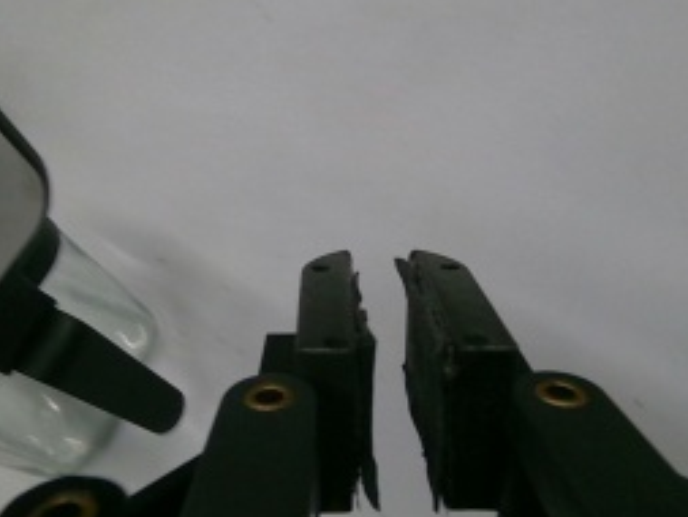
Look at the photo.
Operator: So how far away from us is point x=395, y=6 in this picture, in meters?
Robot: That's 0.309 meters.
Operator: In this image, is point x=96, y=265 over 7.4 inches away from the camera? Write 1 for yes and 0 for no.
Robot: 1
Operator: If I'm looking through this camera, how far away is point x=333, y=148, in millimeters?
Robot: 268 millimeters or so.
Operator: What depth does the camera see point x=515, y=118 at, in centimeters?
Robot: Estimated at 25.6 centimeters.
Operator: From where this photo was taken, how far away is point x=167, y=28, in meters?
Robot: Estimated at 0.342 meters.
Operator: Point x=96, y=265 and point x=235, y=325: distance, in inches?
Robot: Looks like 3.1 inches.
